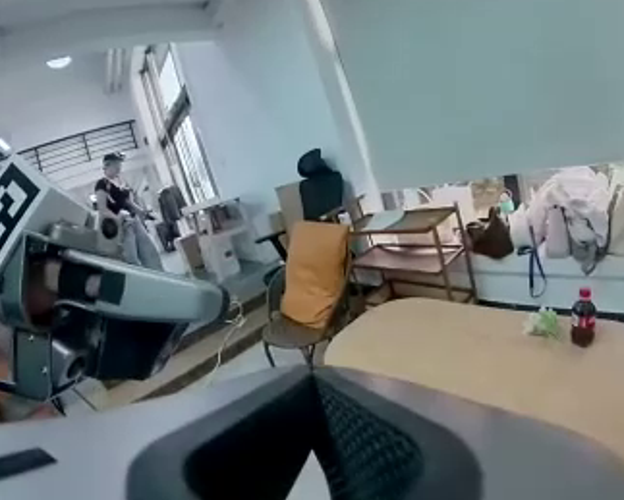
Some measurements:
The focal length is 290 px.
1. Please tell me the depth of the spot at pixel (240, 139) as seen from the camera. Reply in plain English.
Approximately 2.79 m.
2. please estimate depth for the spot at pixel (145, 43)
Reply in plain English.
It's about 2.07 m away.
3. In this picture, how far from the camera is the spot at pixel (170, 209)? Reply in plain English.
Looks like 4.95 m.
